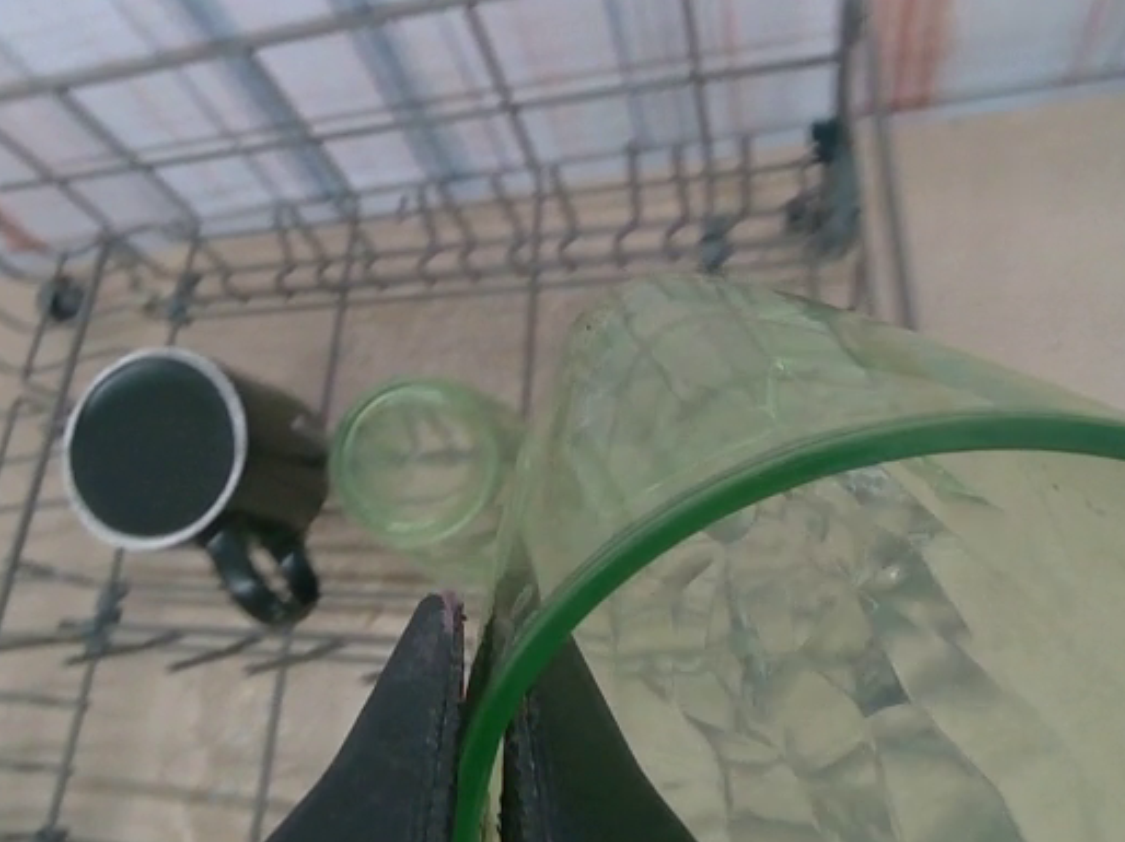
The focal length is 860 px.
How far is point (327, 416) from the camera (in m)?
0.49
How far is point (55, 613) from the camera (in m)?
0.49
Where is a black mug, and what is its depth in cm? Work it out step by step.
Location: (184, 453)
Edges: (74, 406), (307, 524)
Size in pixels = √((307 - 74)² + (524 - 406)²) = 261 px
Actual size ≈ 11.3 cm
Depth = focal length · actual size / size in pixels = 860 · 11.3 / 261 = 37.2 cm
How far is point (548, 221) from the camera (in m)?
0.50
